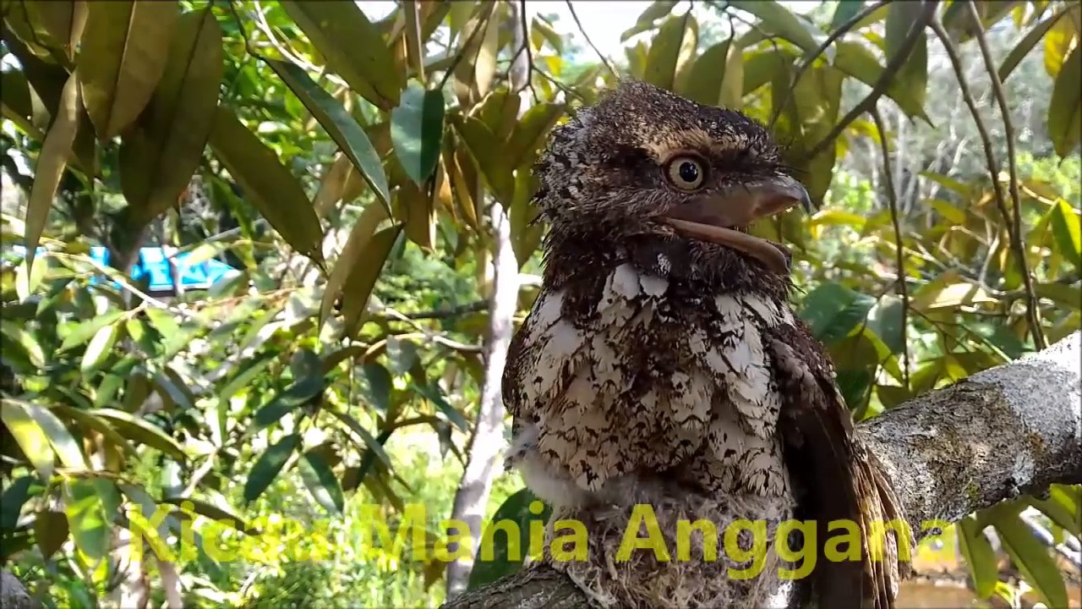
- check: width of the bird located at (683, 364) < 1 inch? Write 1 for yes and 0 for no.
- 0
